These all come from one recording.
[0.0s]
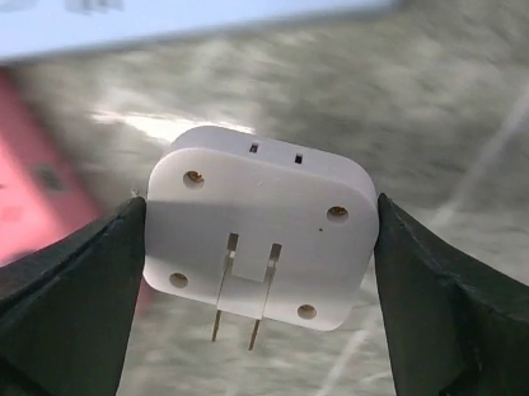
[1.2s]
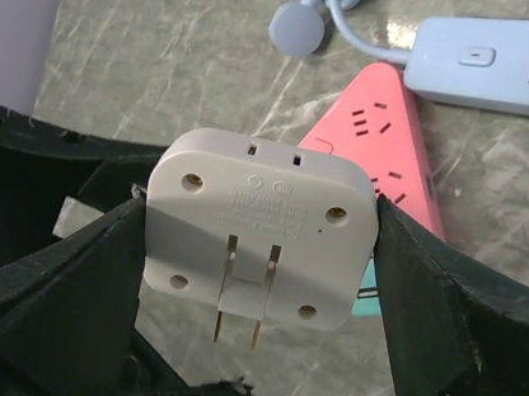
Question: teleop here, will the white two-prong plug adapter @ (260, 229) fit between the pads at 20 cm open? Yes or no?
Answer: yes

